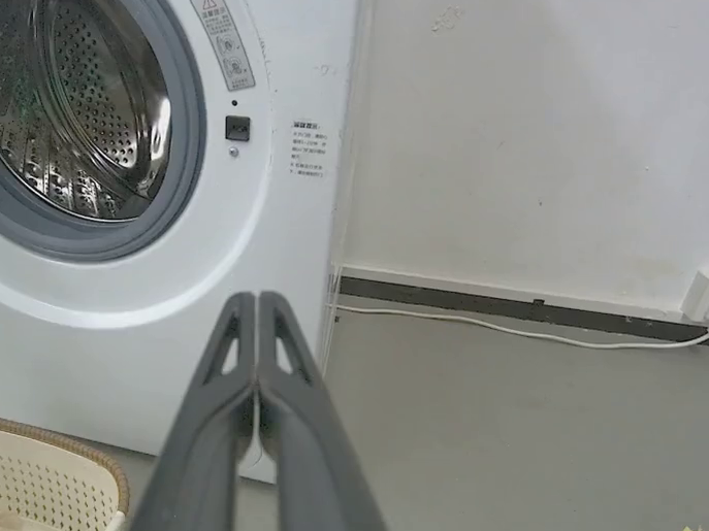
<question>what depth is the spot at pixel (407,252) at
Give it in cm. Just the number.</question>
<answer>107.8</answer>
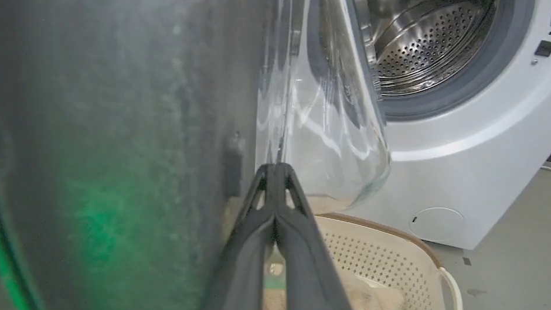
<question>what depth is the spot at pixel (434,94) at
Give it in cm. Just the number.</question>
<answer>49.9</answer>
